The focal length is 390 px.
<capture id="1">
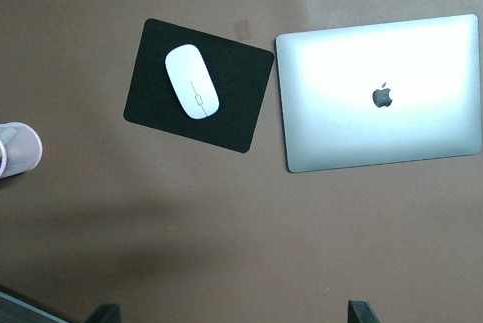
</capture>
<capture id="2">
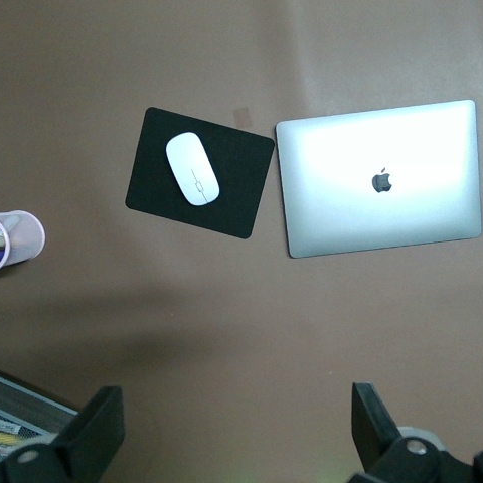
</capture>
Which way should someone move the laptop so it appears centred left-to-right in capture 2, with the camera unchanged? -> left
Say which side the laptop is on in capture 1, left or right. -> right
